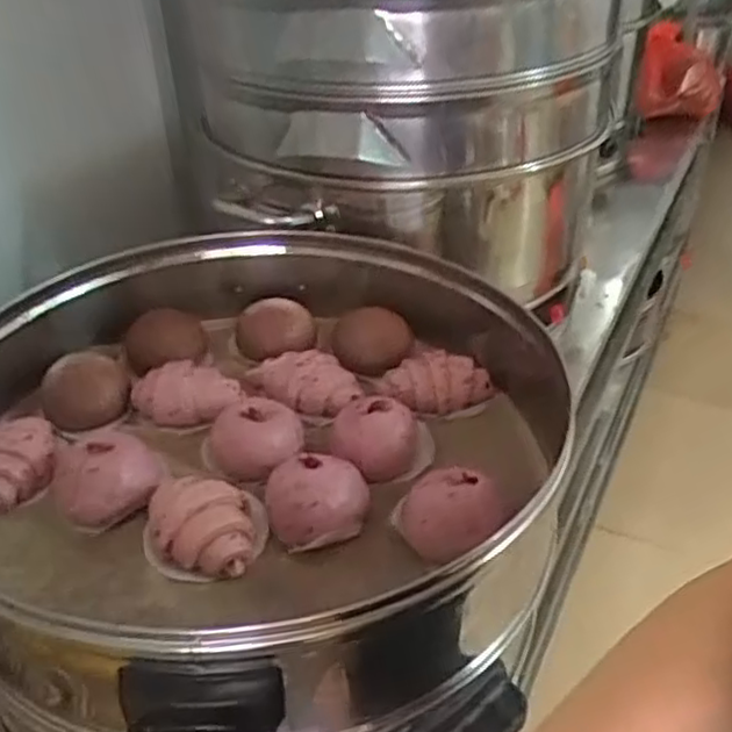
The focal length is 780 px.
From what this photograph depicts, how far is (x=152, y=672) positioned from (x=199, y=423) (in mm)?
311

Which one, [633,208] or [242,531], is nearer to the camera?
[242,531]

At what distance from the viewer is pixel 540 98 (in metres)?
0.83

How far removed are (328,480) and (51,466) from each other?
0.24 m

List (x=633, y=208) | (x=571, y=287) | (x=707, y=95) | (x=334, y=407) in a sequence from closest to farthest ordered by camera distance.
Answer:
(x=334, y=407) < (x=571, y=287) < (x=633, y=208) < (x=707, y=95)

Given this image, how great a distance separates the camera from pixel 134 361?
77.2 centimetres

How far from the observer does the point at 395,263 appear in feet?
2.63

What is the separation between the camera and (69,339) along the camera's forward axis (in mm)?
779

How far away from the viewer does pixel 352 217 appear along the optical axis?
0.84 meters

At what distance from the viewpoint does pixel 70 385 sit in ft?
2.35

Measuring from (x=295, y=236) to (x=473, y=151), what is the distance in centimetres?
21.8

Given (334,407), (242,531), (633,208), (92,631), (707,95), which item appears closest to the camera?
(92,631)

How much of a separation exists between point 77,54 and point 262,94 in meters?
0.18

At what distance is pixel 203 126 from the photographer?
0.98 m

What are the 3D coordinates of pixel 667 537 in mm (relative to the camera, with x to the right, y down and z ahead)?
(843, 479, 2182)

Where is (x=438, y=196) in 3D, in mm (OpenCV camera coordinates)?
(79, -185, 853)

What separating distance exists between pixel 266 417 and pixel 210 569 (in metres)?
0.14

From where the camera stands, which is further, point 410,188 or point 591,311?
point 591,311

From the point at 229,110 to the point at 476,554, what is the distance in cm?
61.5

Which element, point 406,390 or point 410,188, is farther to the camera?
point 410,188

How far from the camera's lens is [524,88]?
2.619 feet

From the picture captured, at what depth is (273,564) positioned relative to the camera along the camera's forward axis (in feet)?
1.99

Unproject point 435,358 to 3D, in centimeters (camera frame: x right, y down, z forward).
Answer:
(6.6, -0.7, 74.0)
